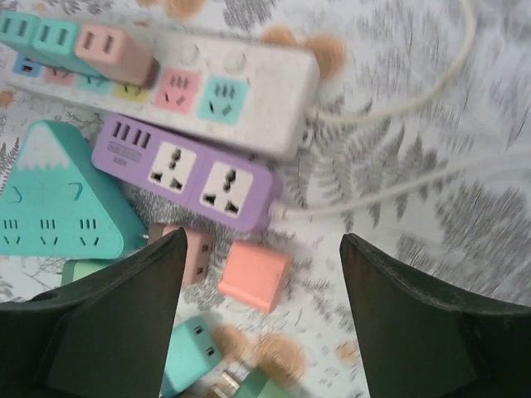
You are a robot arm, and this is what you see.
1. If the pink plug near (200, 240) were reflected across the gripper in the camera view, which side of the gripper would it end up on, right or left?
right
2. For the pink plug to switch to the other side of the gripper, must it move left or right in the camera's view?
right
